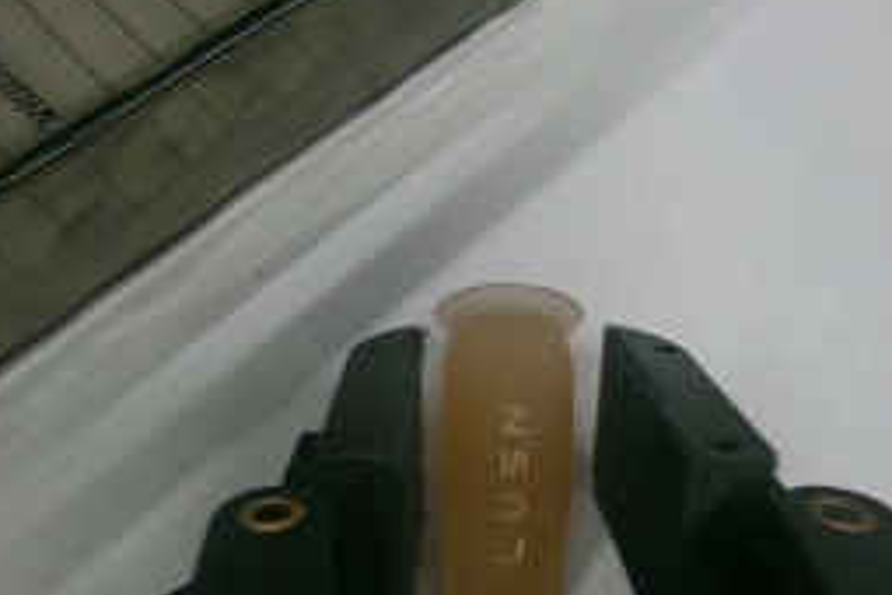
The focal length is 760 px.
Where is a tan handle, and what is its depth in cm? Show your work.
Location: (505, 502)
Edge pixels: (442, 523), (568, 523)
Size in the image = 568 - 442 = 126 px
Actual size ~ 1.4 cm
Distance = focal length * actual size / size in the image = 760 * 1.4 / 126 = 8.4 cm
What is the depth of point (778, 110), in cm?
13.7
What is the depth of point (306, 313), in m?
0.119
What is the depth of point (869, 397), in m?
0.116
